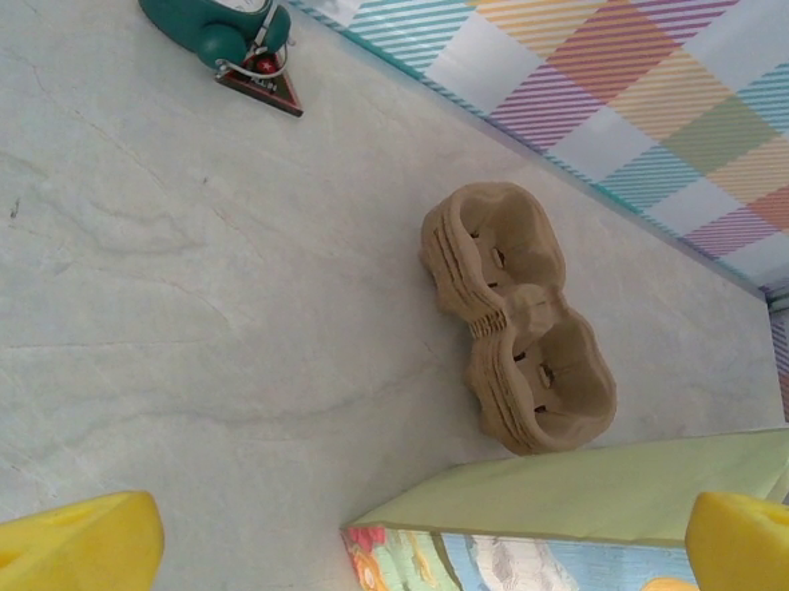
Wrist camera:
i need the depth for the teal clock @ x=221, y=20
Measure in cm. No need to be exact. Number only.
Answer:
37
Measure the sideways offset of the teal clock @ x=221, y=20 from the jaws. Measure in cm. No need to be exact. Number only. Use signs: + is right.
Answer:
-14
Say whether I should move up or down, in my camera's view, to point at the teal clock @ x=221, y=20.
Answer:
up
